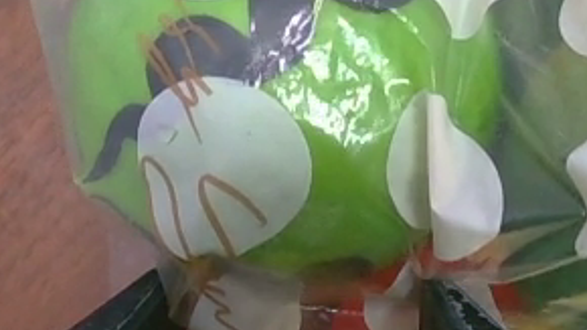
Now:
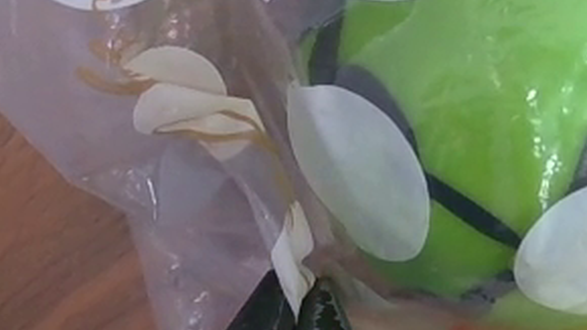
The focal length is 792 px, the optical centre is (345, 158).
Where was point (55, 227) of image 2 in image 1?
out of view
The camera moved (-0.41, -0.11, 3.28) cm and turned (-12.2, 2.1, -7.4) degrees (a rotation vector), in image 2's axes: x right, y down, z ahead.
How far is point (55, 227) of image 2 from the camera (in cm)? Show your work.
Same point in image 1: out of view, so can't triangulate
Depth ≈ 18.2 cm
